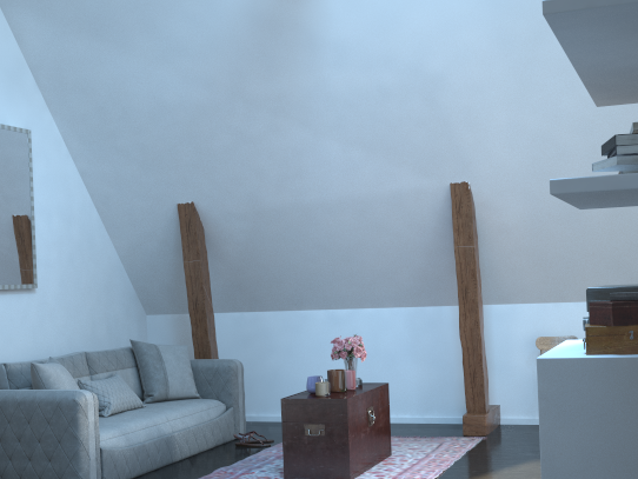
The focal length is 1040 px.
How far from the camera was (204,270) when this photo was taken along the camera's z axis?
8461mm

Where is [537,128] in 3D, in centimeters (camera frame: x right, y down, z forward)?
(149, -75, 722)

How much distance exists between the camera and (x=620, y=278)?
7.88m

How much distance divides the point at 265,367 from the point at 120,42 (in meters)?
3.06

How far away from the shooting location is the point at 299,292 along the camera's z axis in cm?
874

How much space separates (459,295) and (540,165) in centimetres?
113

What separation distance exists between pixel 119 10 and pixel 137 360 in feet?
8.39

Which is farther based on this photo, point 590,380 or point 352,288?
point 352,288

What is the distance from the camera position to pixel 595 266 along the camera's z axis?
7.87 meters

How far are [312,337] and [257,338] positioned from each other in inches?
20.1

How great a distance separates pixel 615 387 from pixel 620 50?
102 centimetres

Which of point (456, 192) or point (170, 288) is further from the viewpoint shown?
point (170, 288)

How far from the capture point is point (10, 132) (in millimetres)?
7530

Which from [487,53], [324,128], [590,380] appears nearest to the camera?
[590,380]

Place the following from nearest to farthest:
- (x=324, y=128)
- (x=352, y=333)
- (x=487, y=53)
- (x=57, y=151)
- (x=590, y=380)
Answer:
(x=590, y=380) < (x=487, y=53) < (x=324, y=128) < (x=57, y=151) < (x=352, y=333)

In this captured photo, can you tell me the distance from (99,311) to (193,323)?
808 mm

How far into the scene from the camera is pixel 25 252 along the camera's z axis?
761 cm

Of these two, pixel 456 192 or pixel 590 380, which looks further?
pixel 456 192

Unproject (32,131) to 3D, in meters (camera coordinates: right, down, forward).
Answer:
(-2.17, -0.82, 7.85)

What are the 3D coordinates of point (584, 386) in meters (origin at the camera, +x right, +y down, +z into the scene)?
(0.83, 0.46, 3.29)

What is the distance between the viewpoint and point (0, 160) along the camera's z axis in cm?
740

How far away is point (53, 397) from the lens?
5.97 meters

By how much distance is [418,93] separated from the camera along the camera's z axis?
285 inches
